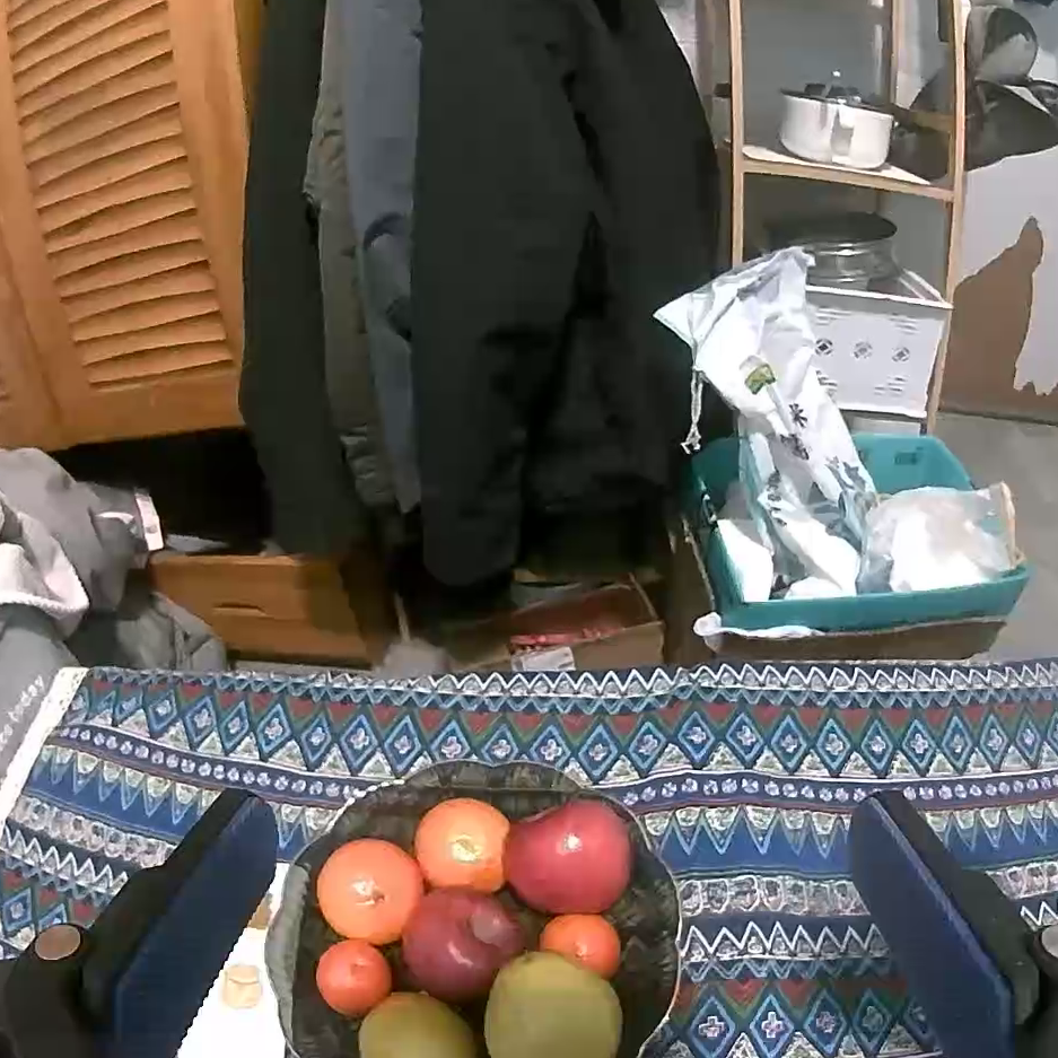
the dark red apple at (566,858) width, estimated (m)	0.071
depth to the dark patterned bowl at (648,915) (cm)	36.5
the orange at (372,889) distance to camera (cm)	36.9
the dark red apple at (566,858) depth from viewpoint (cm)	35.9
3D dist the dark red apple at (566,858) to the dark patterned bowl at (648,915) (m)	0.062
